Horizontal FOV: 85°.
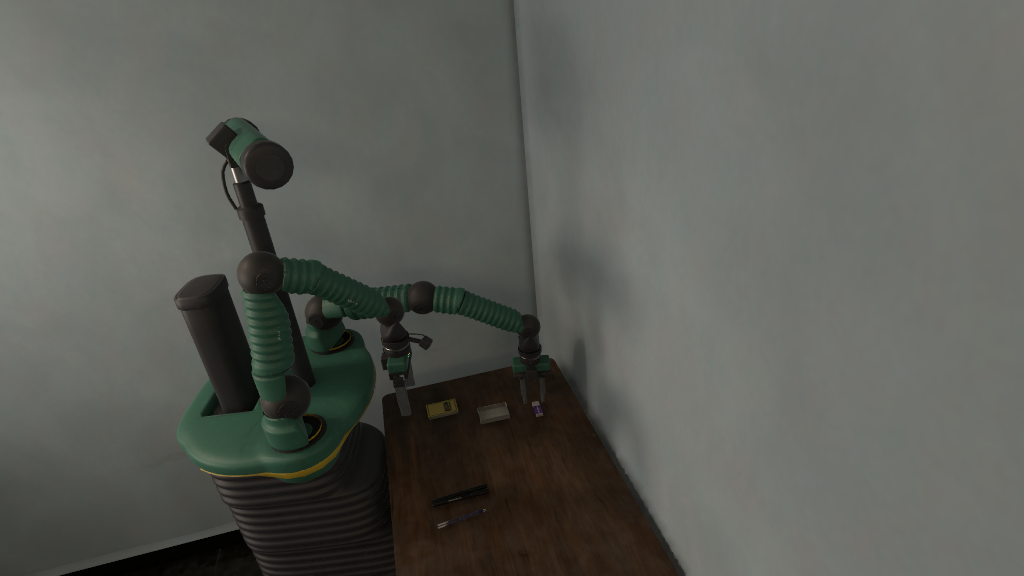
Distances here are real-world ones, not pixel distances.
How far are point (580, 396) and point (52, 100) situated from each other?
1.713 meters

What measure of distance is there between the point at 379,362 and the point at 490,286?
50.9cm

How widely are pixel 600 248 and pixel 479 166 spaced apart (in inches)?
26.69

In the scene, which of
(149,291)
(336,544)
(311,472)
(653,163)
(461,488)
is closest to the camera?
(653,163)

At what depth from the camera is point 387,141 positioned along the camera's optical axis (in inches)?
69.12

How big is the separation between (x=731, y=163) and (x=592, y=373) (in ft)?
3.098

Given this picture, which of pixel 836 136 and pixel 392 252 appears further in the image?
pixel 392 252

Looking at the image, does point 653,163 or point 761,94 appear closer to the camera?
point 761,94

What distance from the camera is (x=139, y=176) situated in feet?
5.325

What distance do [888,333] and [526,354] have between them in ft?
3.609

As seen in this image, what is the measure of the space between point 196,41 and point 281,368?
0.969 meters

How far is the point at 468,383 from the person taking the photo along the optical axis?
189.0cm

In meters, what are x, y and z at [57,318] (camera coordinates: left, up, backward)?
(1.420, -0.095, -1.739)

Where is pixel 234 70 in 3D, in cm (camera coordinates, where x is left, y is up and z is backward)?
(78.1, 61.2, -156.6)

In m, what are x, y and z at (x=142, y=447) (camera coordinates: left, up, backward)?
(1.333, -0.576, -2.008)

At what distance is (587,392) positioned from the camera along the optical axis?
1.713 m

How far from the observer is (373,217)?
72.88 inches

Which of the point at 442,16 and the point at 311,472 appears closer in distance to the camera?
the point at 311,472

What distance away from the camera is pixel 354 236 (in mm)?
1863

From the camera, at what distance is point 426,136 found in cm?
177.9

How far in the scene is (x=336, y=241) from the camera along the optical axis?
6.087 ft

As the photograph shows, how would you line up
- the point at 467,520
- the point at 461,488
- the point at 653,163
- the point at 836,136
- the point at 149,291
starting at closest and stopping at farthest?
the point at 836,136 → the point at 653,163 → the point at 467,520 → the point at 461,488 → the point at 149,291

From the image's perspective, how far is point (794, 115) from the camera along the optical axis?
0.649 metres
